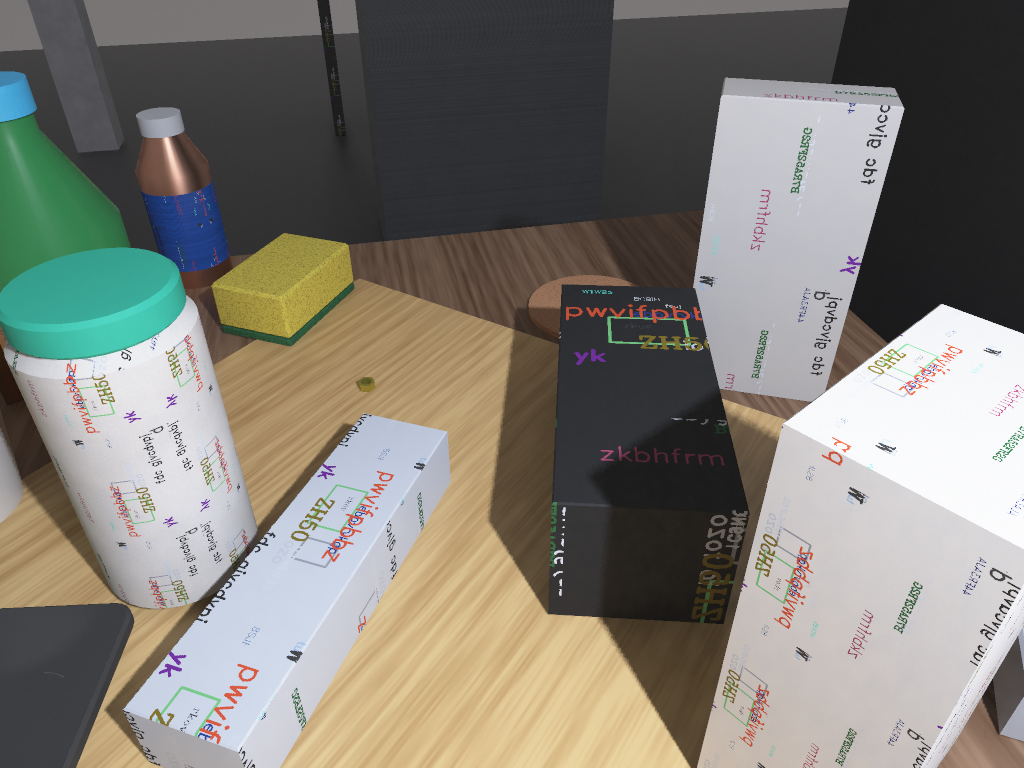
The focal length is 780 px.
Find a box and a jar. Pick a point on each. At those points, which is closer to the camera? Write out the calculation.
Box: at (641, 461), depth: about 33.8 cm
Jar: at (132, 420), depth: about 29.8 cm
Compare the depths: 29.8 < 33.8
Closer to the camera: jar
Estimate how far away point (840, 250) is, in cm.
43.3
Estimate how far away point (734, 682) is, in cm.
25.7
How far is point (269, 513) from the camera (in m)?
0.413
